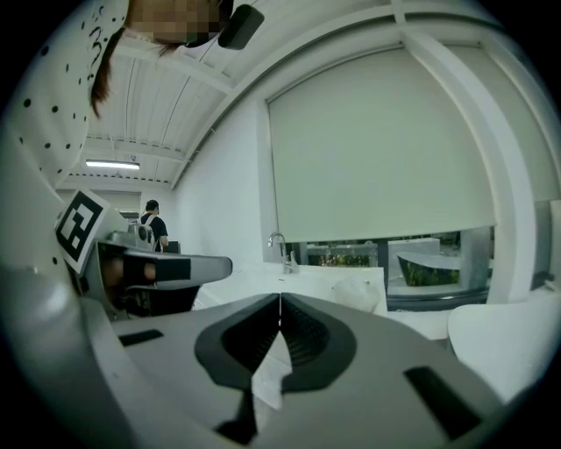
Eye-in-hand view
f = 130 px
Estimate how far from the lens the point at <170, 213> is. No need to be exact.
I'd estimate 313 centimeters.

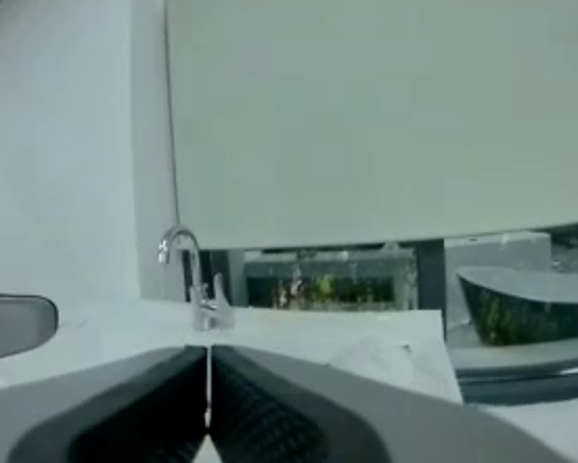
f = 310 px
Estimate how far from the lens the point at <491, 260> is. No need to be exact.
I'd estimate 141 centimeters.

